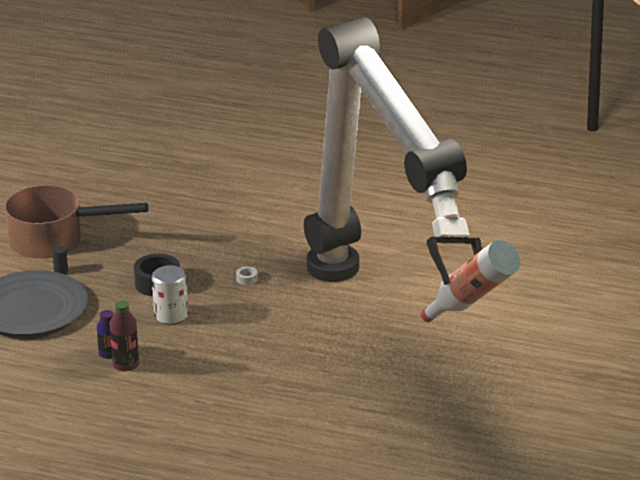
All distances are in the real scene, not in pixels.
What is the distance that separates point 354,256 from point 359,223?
0.301ft

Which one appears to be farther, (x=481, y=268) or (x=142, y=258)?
(x=142, y=258)

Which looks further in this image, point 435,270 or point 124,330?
point 435,270

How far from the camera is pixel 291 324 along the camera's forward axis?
18.219ft

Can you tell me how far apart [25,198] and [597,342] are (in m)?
1.38

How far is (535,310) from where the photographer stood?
5583 mm

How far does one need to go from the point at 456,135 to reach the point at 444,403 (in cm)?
112.0

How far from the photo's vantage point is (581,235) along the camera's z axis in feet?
19.16

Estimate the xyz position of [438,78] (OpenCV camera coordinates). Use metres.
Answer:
(0.302, -0.411, 6.489)

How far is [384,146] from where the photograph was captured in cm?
620.1

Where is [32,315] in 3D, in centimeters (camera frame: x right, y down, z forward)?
(-63.1, 16.6, 559.4)

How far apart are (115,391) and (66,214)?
0.69 meters

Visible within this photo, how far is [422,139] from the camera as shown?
527.8 centimetres

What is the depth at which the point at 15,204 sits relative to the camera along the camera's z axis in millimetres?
5871

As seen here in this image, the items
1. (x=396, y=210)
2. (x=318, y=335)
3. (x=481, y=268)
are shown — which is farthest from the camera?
(x=396, y=210)

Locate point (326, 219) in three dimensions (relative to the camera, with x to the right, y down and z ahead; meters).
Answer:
(0.014, -0.045, 5.629)

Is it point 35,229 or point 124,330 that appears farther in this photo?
point 35,229

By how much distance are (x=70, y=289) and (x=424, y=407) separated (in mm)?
892

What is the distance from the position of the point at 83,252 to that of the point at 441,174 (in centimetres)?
98.2

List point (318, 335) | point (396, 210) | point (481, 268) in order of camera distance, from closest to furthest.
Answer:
1. point (481, 268)
2. point (318, 335)
3. point (396, 210)

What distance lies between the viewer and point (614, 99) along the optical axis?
6.38 m

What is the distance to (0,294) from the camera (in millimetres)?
5661

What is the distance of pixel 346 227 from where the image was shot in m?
5.65
